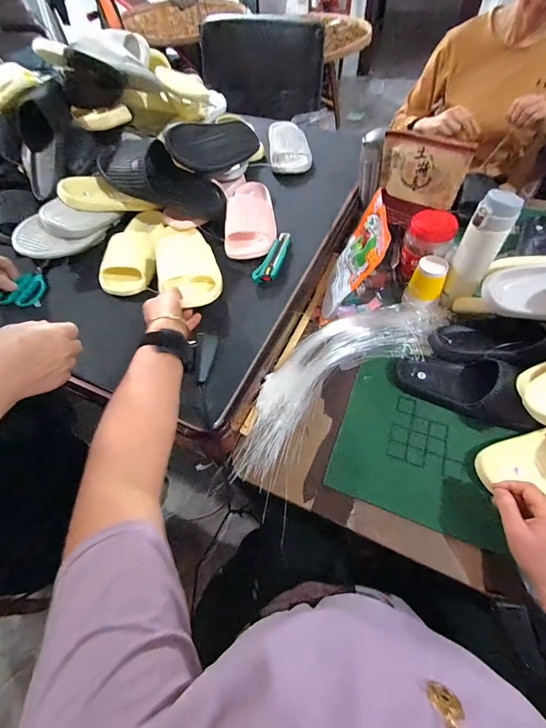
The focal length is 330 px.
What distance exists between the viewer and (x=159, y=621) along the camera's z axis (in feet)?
0.691

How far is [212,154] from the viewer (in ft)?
2.512

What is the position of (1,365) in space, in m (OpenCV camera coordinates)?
(-0.253, 0.001, 0.303)

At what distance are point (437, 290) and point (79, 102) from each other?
2.772 ft

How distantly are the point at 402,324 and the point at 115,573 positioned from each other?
592 mm

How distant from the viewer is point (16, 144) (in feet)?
2.365

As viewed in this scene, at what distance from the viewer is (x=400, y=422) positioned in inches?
22.05

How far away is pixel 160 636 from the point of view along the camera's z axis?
20.3 cm

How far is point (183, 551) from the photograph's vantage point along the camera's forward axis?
1.044 m

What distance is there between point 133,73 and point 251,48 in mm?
846

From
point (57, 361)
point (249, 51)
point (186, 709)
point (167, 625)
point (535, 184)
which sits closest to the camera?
point (186, 709)

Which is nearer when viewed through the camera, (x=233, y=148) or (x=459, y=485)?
(x=459, y=485)

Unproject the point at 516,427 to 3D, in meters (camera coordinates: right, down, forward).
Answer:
(0.391, 0.102, 0.522)

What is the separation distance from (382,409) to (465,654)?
326mm

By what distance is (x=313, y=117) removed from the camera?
1218mm

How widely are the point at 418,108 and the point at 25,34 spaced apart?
134.1cm

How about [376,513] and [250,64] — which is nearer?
[376,513]

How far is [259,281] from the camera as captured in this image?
607mm

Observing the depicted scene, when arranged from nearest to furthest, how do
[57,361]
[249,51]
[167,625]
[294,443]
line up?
1. [167,625]
2. [57,361]
3. [294,443]
4. [249,51]

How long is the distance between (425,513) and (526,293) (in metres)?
0.409

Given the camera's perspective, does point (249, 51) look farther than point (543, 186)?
Yes

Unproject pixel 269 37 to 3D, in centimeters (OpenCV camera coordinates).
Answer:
(-1.1, -117.5, 117.3)

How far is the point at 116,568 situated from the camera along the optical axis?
0.802ft
